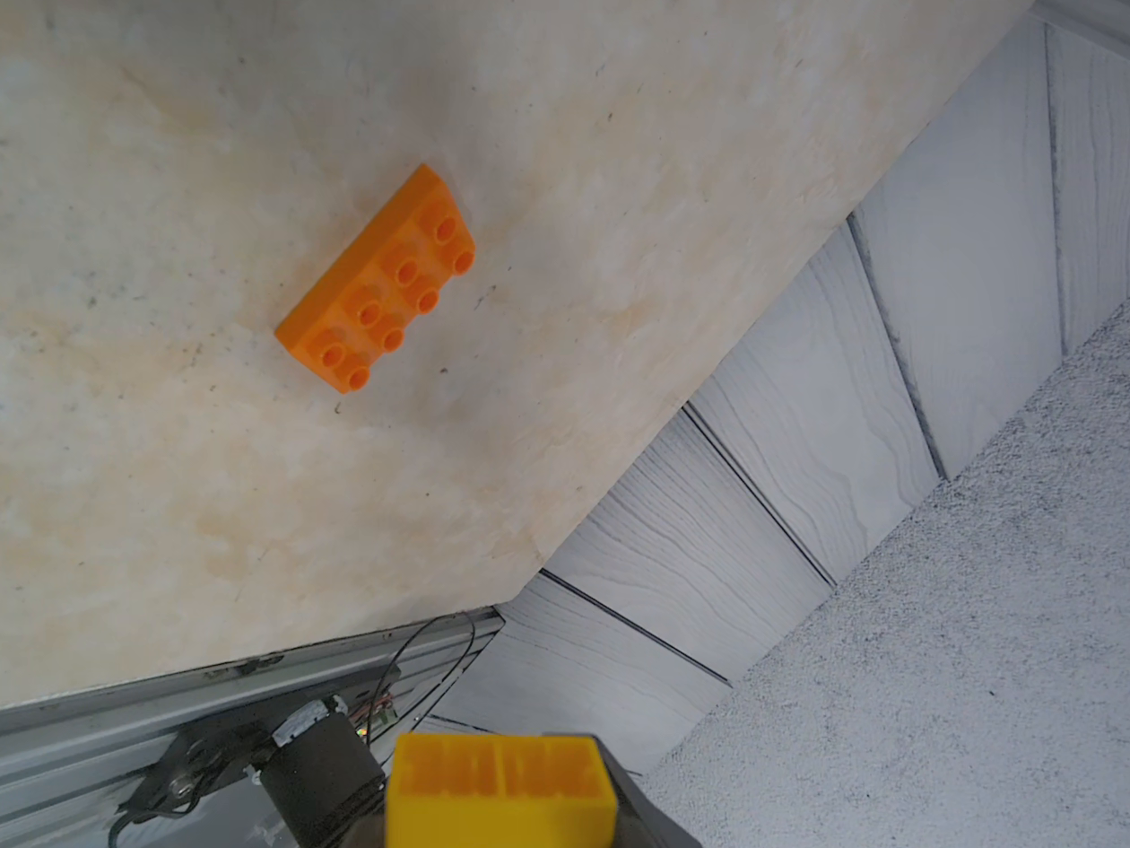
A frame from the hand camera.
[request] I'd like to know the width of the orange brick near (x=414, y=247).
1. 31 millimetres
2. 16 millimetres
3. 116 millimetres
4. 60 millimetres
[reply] 1.
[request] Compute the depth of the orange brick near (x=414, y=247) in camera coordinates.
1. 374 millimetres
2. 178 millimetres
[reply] 2.
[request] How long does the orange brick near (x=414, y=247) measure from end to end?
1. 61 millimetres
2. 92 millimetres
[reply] 1.
